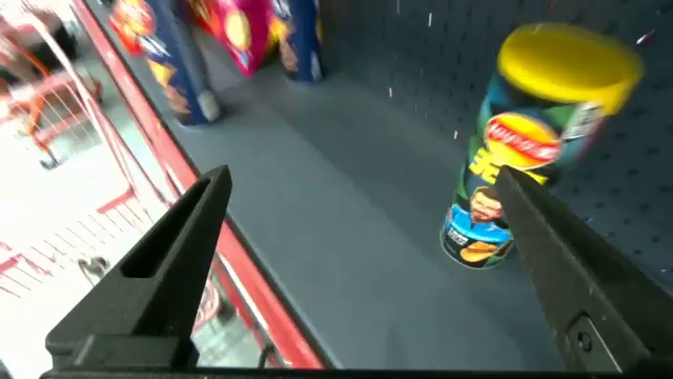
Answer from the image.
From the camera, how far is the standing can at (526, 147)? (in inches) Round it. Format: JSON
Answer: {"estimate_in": 8}
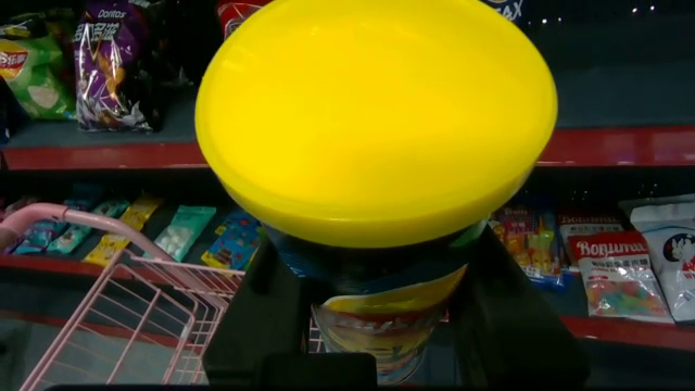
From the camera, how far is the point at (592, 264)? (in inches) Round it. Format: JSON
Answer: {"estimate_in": 26}
